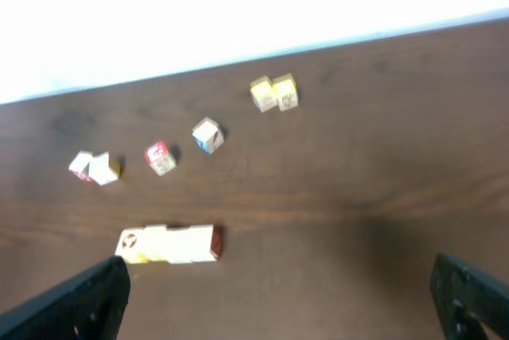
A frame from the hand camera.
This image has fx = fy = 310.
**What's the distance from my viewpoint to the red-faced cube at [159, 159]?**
~43.5 cm

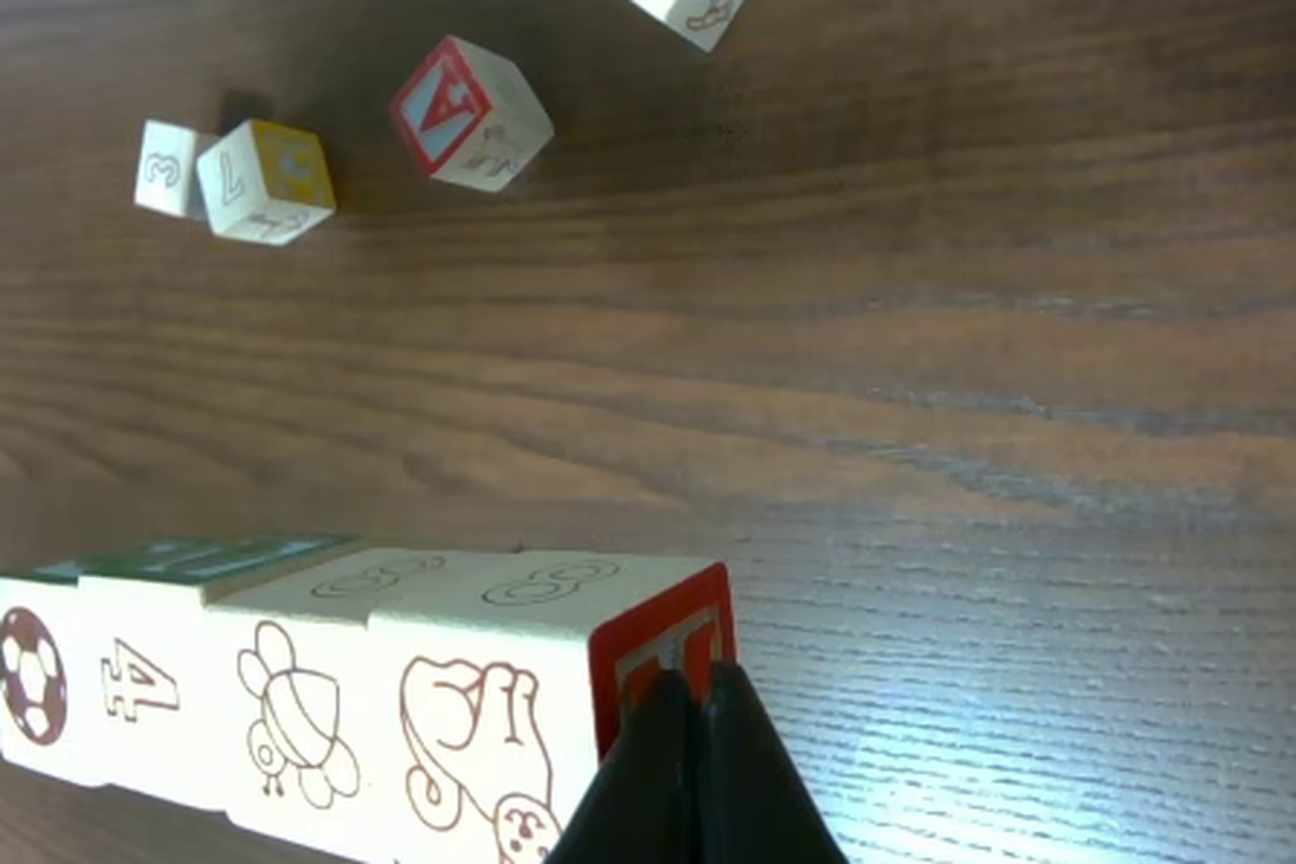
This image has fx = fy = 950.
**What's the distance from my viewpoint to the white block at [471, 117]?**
~26.3 cm

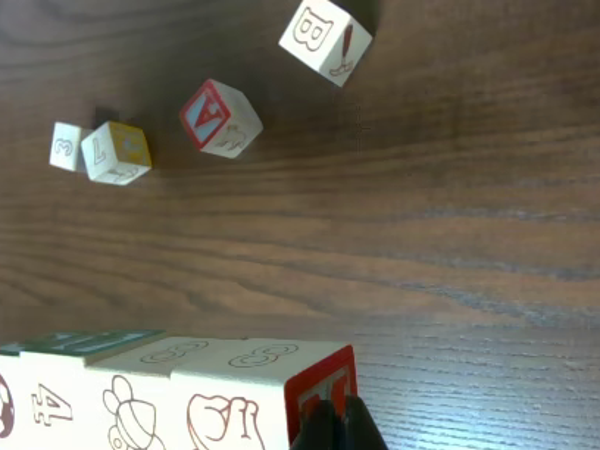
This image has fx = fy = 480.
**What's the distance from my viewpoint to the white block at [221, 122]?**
~26.3 cm

